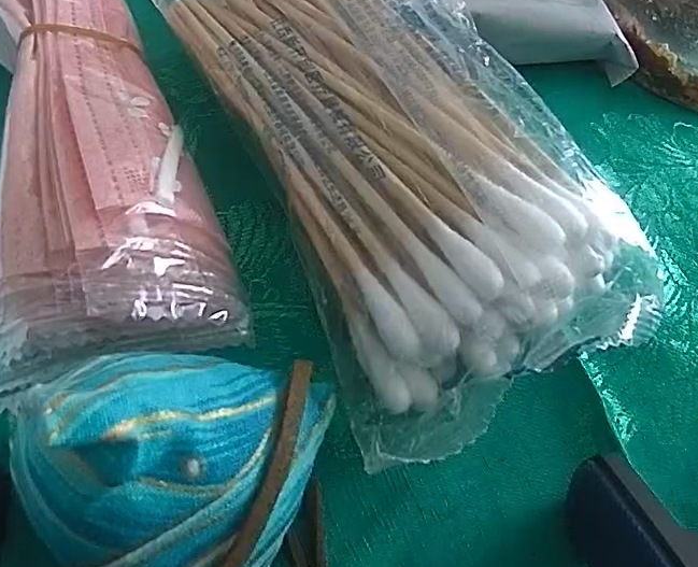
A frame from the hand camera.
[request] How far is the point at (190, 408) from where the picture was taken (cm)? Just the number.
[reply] 8.0
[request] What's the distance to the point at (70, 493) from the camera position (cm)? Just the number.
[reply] 7.1
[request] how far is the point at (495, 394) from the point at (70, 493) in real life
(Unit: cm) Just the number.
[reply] 7.2
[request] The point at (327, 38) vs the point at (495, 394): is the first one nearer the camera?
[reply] No.
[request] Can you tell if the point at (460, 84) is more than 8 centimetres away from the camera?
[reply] Yes.
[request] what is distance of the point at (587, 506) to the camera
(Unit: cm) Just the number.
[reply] 10.2
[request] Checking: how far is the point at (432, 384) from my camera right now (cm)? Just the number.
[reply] 10.8
